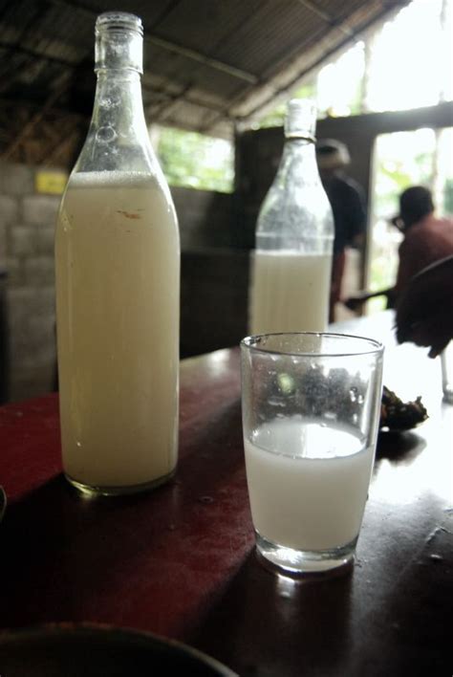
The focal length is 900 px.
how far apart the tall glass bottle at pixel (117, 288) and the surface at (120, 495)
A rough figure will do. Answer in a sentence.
They're about 0.12 metres apart.
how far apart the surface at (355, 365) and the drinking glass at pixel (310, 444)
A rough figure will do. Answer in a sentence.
They're about 0.05 metres apart.
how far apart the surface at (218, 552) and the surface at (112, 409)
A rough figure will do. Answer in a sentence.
They're about 0.10 metres apart.
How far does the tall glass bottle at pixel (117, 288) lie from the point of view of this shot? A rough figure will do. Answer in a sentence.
That's 0.51 metres.
